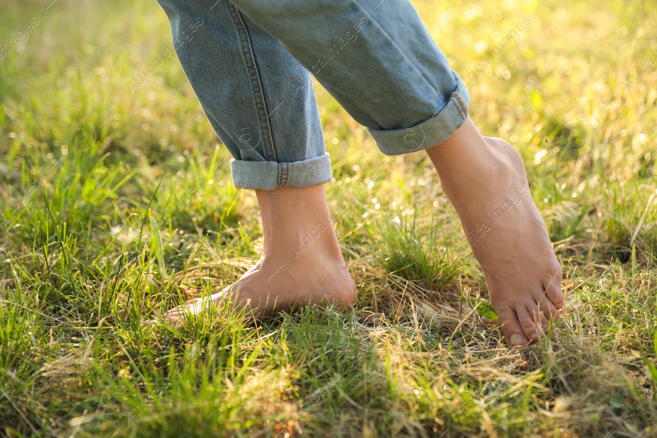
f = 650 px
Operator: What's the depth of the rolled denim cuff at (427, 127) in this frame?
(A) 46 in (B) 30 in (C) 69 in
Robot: B
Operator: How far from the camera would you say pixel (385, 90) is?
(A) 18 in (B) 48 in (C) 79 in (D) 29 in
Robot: D
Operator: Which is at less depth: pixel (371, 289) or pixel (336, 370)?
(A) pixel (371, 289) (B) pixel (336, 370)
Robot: B
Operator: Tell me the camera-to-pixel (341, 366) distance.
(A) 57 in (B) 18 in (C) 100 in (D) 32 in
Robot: D
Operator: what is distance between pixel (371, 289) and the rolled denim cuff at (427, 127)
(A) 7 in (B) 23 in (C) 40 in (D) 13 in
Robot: D
